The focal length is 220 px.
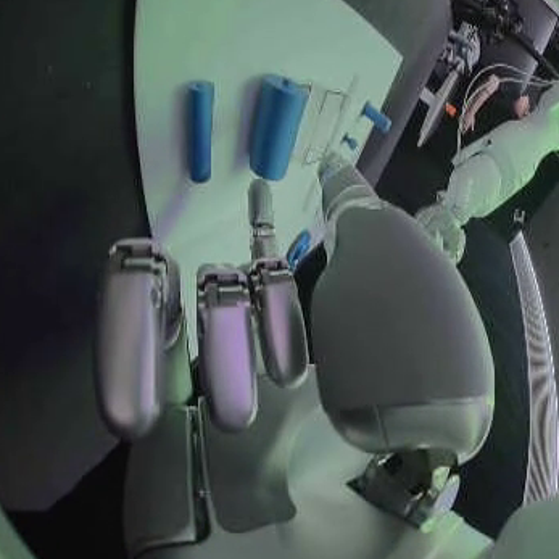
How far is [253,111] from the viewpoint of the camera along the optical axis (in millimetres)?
144

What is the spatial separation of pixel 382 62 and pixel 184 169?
284 millimetres

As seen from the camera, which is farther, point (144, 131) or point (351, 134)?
point (351, 134)

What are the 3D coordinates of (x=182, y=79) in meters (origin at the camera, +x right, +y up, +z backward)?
(-0.058, 0.086, -0.094)

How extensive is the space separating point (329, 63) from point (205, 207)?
15.8 centimetres

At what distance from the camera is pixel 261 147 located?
0.477 feet

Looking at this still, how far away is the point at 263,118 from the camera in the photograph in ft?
0.436

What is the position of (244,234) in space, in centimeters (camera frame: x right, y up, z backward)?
(-4.0, 4.0, -24.0)

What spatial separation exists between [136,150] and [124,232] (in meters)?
0.049

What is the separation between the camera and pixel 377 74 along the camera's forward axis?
225 millimetres

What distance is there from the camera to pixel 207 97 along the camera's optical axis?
0.097m

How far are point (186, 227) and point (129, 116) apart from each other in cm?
8.8

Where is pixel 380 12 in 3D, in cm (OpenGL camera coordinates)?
(10.7, 23.8, -14.6)

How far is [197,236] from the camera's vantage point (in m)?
0.186

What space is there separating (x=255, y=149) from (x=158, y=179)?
0.072m

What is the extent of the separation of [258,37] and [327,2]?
0.071m

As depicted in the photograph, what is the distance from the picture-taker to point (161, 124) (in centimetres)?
10.3

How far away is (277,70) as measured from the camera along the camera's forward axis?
13.1 cm

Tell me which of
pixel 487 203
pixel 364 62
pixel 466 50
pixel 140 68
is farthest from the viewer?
pixel 466 50

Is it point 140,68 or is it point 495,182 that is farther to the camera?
point 495,182

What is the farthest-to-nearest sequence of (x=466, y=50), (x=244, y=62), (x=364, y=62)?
(x=466, y=50), (x=364, y=62), (x=244, y=62)

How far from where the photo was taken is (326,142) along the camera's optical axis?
0.766 ft

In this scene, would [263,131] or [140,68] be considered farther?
[263,131]
